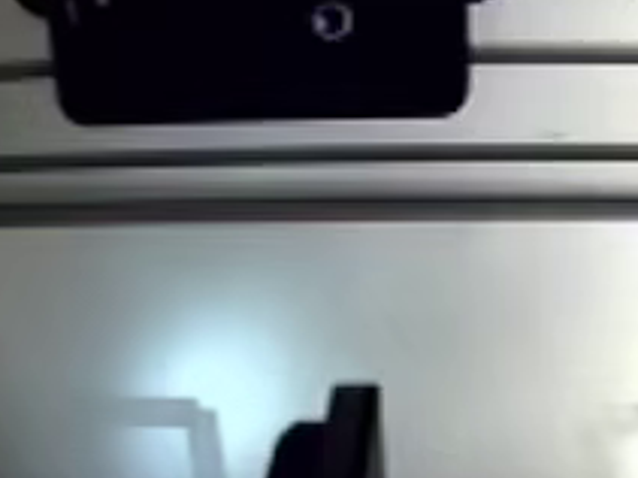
3D dist the spot at pixel (173, 134) to the spot at pixel (406, 331) ... 156 millimeters
distance camera to the spot at pixel (294, 119) ... 555 millimeters
the spot at pixel (406, 331) depth (from camera) ... 600 millimeters
the spot at pixel (19, 449) vs the spot at pixel (627, 140) nearer ... The spot at pixel (627, 140)
spatial distance the spot at pixel (627, 140) to the spot at pixel (234, 207) ... 199 millimeters
the spot at pixel (234, 207) range from camera ... 591 millimeters
range the spot at pixel (19, 449) to the spot at pixel (155, 213) ... 181 millimeters
the spot at pixel (173, 134) camera depth ... 583 millimeters
